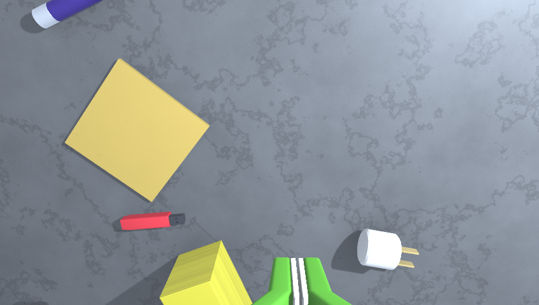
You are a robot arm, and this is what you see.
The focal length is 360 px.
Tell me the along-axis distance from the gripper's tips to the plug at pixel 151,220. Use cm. roughly 14.9 cm
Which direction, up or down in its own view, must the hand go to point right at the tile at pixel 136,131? up
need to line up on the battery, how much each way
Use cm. left by 15.9 cm, then up by 10.1 cm
